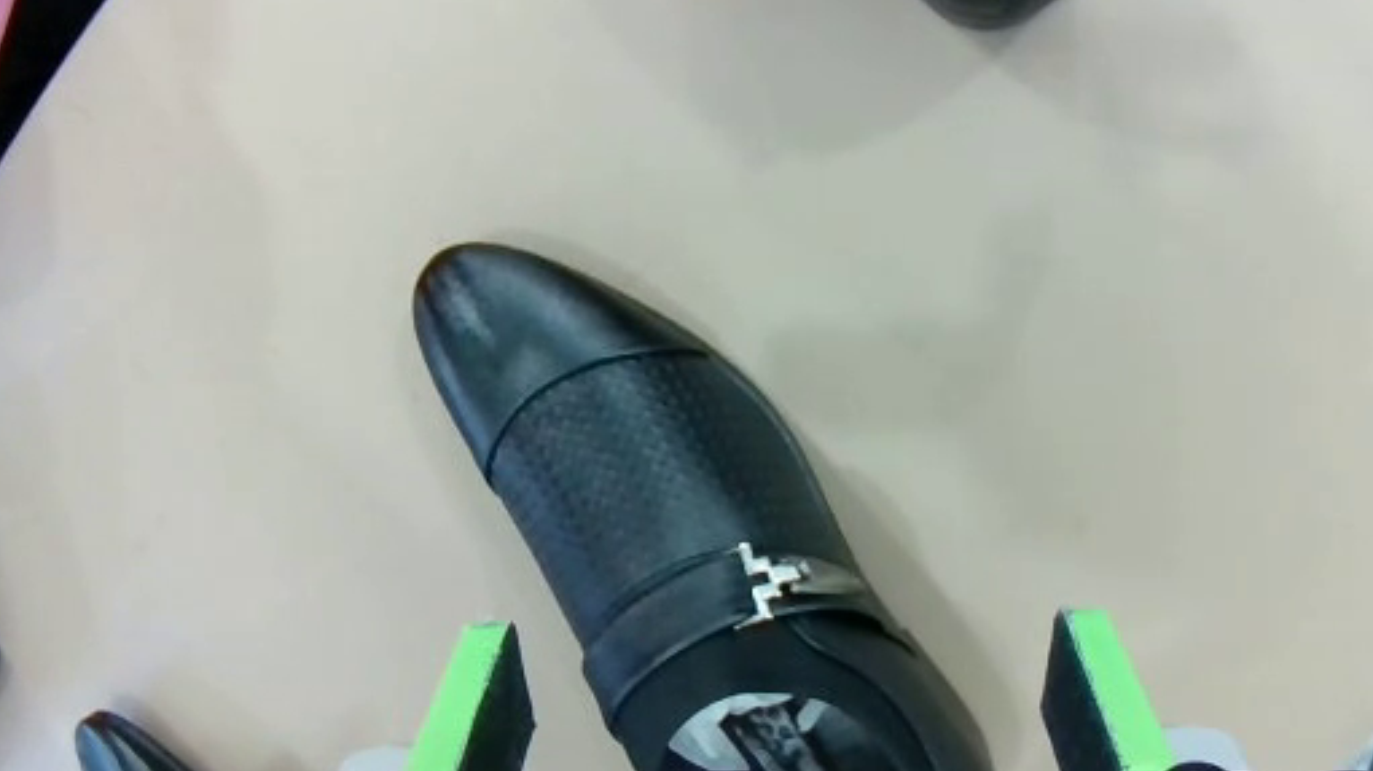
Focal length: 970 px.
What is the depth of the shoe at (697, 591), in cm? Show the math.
True size ≈ 9.0 cm
Opposite edges: (584, 663), (828, 510)
Apparent size = sqrt((828 - 584)^2 + (663 - 510)^2) = 288 px
Depth = focal length * true size / apparent size = 970 * 9.0 / 288 = 30.3 cm
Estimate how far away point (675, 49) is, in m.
0.326
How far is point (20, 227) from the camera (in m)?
0.384
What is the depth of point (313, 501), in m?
0.365
